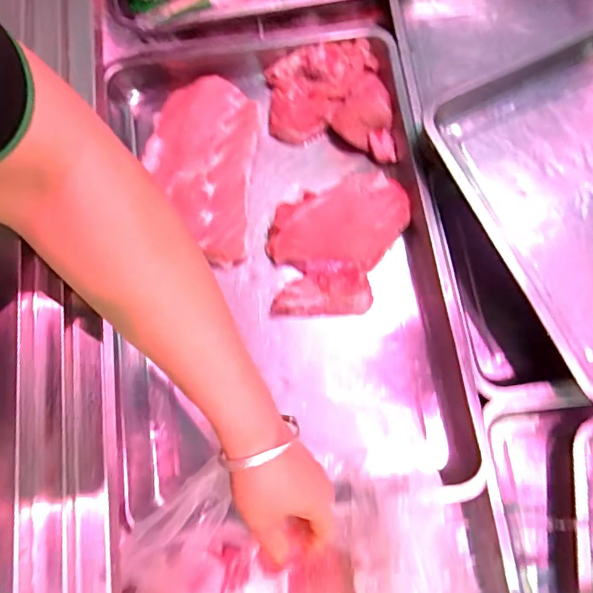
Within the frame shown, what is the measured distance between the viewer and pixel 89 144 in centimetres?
24.9

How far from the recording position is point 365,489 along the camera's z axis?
46.3cm

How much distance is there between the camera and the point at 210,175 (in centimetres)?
57.9

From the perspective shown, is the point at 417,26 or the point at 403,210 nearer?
the point at 403,210

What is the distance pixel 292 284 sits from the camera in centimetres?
58.0

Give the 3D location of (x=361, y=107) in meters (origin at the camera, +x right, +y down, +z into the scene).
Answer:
(0.084, -0.247, 0.615)

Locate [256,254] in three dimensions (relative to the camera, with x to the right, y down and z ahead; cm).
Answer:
(-5.0, -5.3, 59.3)

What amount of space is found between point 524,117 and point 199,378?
0.51m

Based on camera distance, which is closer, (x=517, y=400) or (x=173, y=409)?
(x=517, y=400)

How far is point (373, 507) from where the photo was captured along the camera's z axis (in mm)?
460

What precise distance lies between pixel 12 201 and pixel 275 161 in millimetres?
437

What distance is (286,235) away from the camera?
22.73 inches

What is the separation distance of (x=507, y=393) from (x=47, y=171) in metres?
0.48

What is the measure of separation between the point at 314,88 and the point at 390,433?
0.45 m

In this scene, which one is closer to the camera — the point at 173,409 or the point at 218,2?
the point at 173,409

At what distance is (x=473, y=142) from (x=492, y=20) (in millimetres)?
231

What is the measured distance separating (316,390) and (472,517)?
226 millimetres

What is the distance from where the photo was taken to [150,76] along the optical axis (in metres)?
0.64

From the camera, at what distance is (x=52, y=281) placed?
0.33 metres

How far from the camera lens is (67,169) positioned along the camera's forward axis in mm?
241

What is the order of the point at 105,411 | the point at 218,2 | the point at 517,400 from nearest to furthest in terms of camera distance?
the point at 105,411, the point at 517,400, the point at 218,2

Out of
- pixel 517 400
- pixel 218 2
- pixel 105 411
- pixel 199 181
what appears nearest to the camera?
pixel 105 411

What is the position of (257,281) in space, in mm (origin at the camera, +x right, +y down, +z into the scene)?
(-48, -18, 591)
